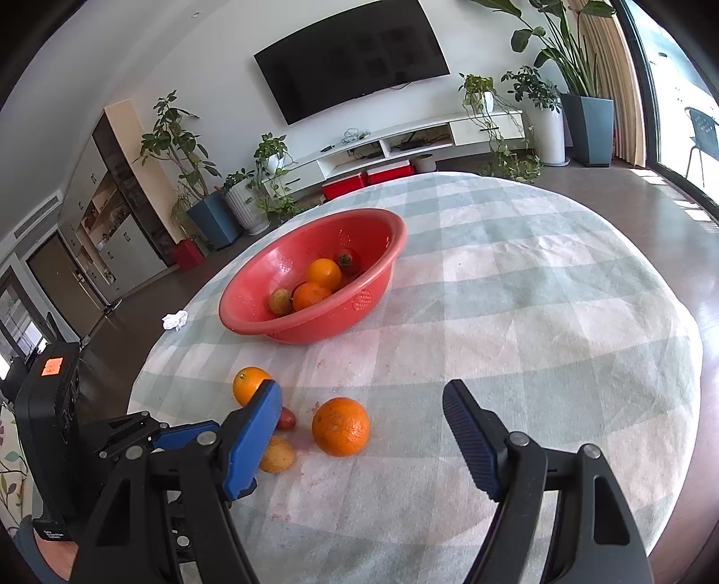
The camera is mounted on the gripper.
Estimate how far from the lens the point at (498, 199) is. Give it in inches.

approximately 13.1 inches

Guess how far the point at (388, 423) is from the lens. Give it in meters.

approximately 0.170 meters

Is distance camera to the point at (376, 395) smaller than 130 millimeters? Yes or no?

no

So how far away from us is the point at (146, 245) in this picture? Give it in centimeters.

approximately 267.3 centimeters

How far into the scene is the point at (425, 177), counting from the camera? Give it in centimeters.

approximately 49.1 centimeters

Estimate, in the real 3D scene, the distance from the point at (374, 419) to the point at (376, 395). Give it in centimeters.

approximately 1.9 centimeters

